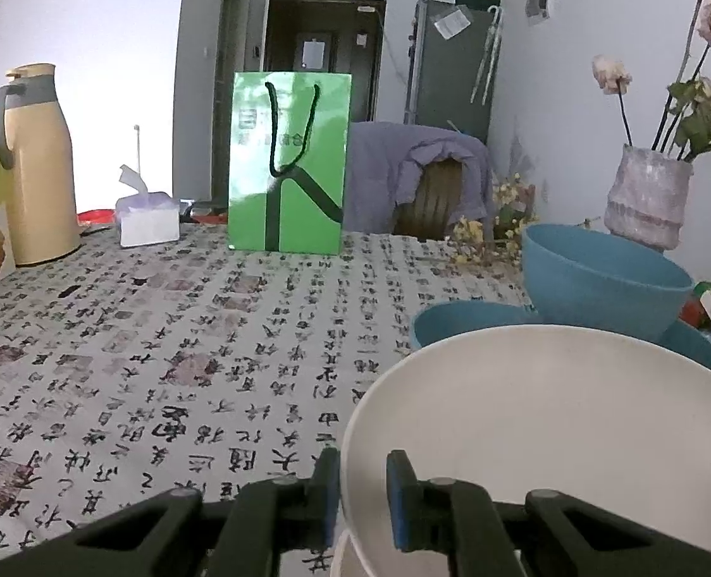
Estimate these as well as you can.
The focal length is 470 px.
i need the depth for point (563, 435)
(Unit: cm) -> 21.4 cm
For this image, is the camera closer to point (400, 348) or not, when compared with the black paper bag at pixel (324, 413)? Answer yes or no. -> not in view
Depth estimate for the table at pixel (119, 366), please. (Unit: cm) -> 39.7 cm
